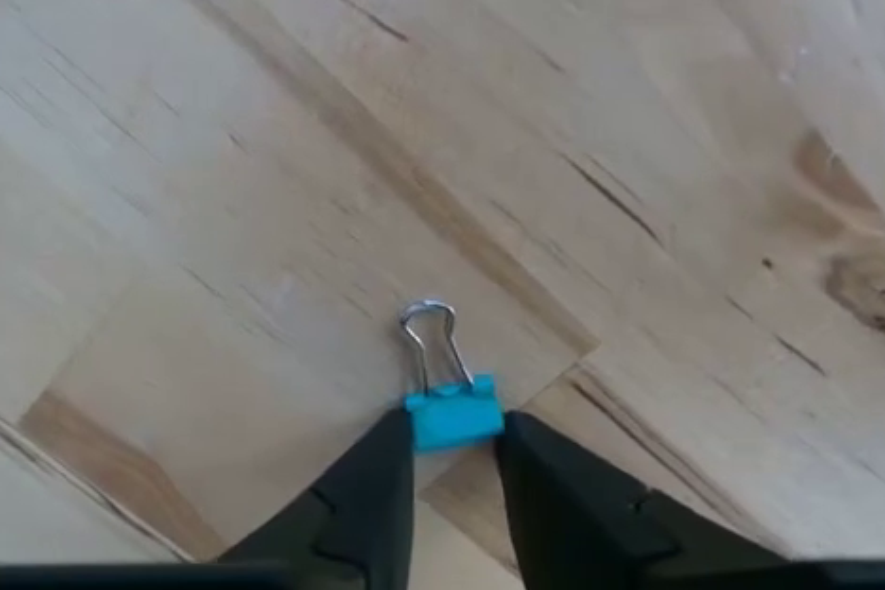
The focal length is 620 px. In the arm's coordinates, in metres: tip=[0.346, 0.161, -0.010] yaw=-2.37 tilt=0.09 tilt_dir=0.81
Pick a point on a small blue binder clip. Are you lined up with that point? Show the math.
Small blue binder clip: at (454, 413)
Where the gripper would land: (471, 436)
Offset right in the picture ≈ -0.002 m
Offset up in the picture ≈ 0.008 m
Picture right, in the arm's axes = (cos(yaw), sin(yaw)) = (cos(-2.37), sin(-2.37)) = (-0.717, -0.697)
Picture up, in the arm's axes = (-sin(yaw), cos(yaw)) = (0.697, -0.717)
Move = offset right × picture right + offset up × picture up = -0.002 × (-0.717, -0.697) + 0.008 × (0.697, -0.717) = (0.007, -0.004) m
Target = tip + move = (0.346, 0.161) + (0.007, -0.004) = (0.353, 0.157) m
Distance to move = √(0.007² + (-0.004)²) = 0.008 m
Lined up (within 0.02 m)? 0.008 < 0.02, so yes
